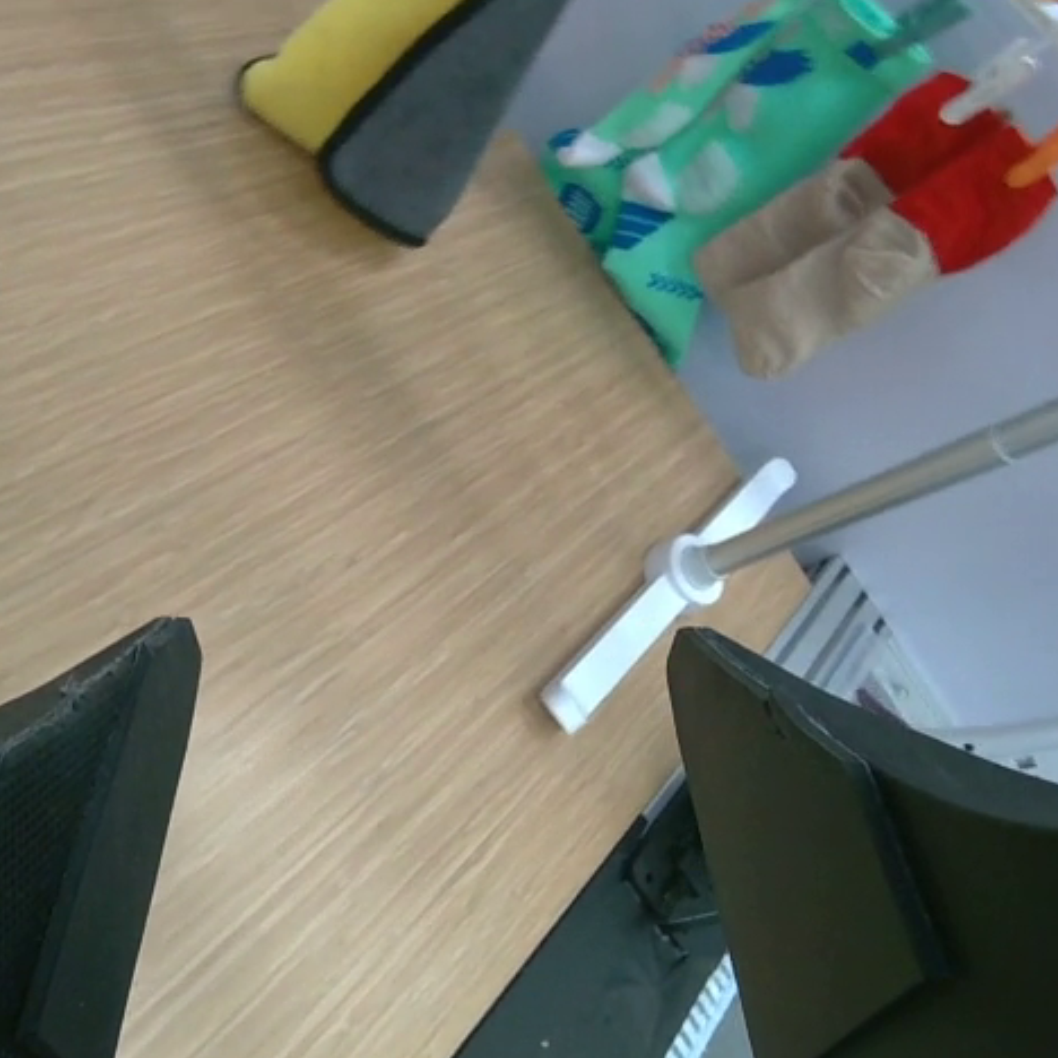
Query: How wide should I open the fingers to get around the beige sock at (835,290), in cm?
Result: 6.3
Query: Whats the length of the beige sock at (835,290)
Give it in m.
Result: 0.152
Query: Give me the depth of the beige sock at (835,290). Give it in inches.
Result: 24.3
